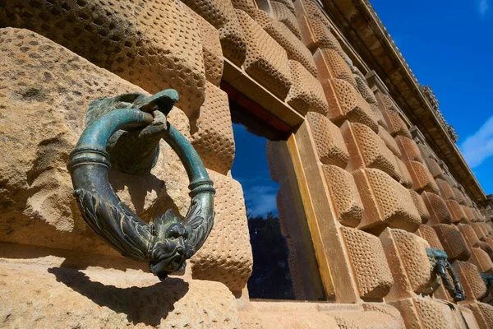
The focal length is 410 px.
Give me the range from the camera to the rusticated stone block near (226, 238). I need it in meters.
around 1.8 m

Please report the distance between the lens and the dark window recess. I need it in meters.
around 3.2 m

From where this photo was taken, how far away is point (169, 244) in meters?
around 1.0 m

From where the camera is, is point (326, 261) the more distant one compared to point (334, 108)?
nope

Tell me the distance from the viewpoint to point (370, 208). I need it in meters.
around 3.5 m

